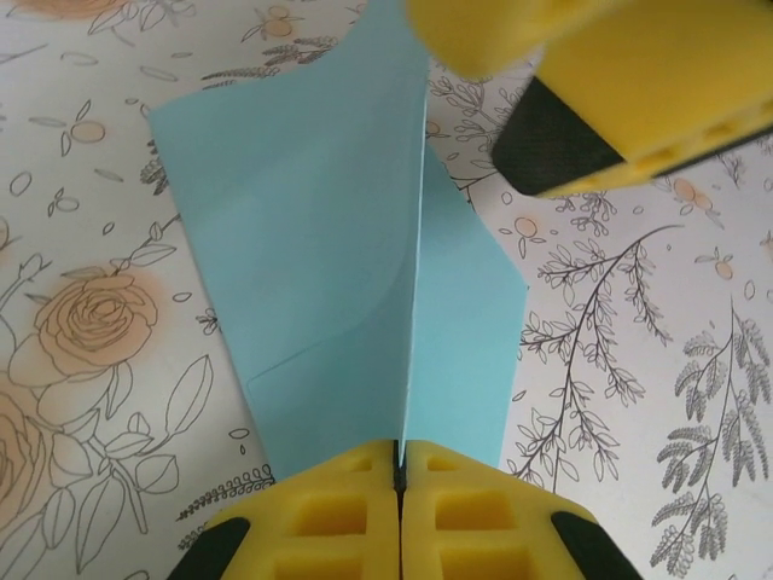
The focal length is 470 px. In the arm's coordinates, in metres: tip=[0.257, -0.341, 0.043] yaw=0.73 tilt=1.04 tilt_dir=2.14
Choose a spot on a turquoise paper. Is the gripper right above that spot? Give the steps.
Turquoise paper: at (296, 169)
Where the gripper would land: (371, 486)
Gap right in the image ≈ -0.028 m
Gap up in the image ≈ 0.095 m
Image right, in the arm's axes = (cos(yaw), sin(yaw)) = (cos(0.73), sin(0.73)) = (0.745, 0.667)
Image up, in the arm's axes = (-sin(yaw), cos(yaw)) = (-0.667, 0.745)
Move = gap right × image right + gap up × image up = -0.028 × (0.745, 0.667) + 0.095 × (-0.667, 0.745) = (-0.084, 0.052) m
Goal = tip + move = (0.257, -0.341) + (-0.084, 0.052) = (0.173, -0.289) m
Distance to move = √((-0.084)² + 0.052²) = 0.099 m
Lined up (within 0.02 m)? 0.099 ≥ 0.02, so no
